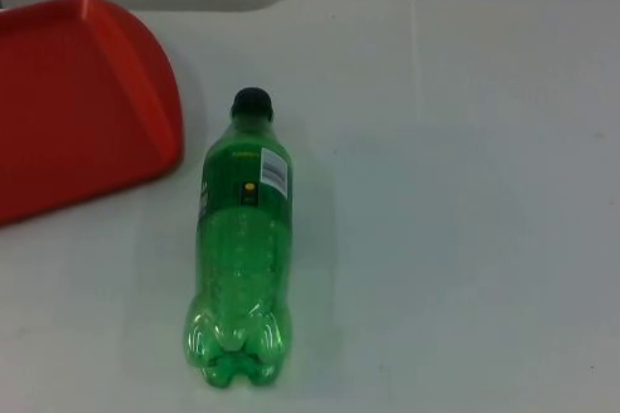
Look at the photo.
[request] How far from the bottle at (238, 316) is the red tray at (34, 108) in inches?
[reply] Around 12.1 inches, point to point.
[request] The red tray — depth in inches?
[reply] 24.4 inches from the camera.
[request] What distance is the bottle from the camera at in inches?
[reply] It's roughly 16.8 inches from the lens.
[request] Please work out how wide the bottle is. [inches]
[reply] Roughly 2.3 inches.
